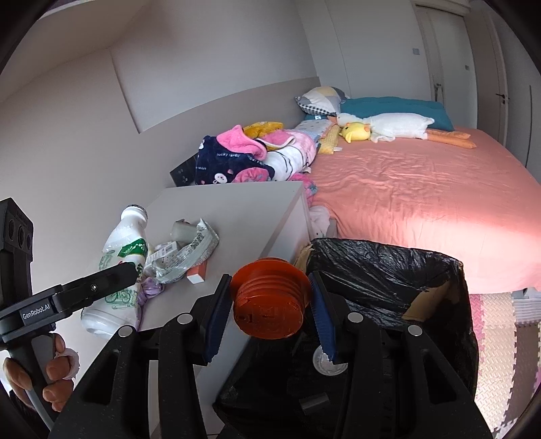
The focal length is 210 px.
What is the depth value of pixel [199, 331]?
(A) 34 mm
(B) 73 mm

B

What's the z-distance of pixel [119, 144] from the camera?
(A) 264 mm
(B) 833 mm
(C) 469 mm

C

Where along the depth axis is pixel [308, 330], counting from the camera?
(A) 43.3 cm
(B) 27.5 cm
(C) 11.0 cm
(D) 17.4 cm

A

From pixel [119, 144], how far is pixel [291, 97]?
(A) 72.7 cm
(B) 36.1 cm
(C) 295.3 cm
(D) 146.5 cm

D

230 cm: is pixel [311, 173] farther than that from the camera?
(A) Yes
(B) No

B

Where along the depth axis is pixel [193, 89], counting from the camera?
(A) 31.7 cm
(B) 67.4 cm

B

